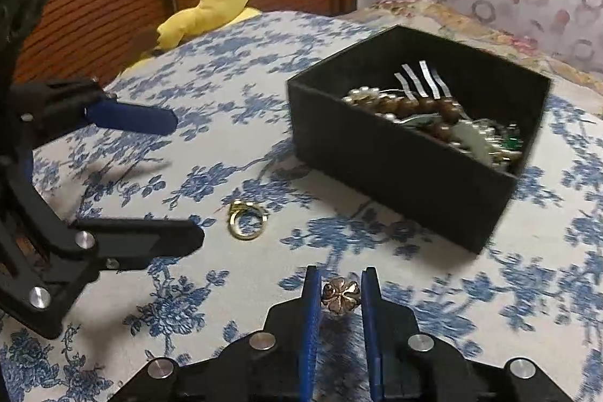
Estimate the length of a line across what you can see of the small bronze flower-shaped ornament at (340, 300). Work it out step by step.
True size ≈ 1.5 cm
Edges: (340, 277), (340, 315)
Size in pixels = 315 − 277 = 38 px
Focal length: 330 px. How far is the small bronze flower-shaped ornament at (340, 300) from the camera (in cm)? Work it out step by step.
Depth = focal length × true size / size in pixels = 330 × 1.5 / 38 = 13.0 cm
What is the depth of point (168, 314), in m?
0.14
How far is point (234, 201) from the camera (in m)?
0.19
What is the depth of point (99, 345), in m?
0.12
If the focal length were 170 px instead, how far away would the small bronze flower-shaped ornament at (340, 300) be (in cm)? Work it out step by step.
Depth = focal length × true size / size in pixels = 170 × 1.5 / 38 = 6.7 cm
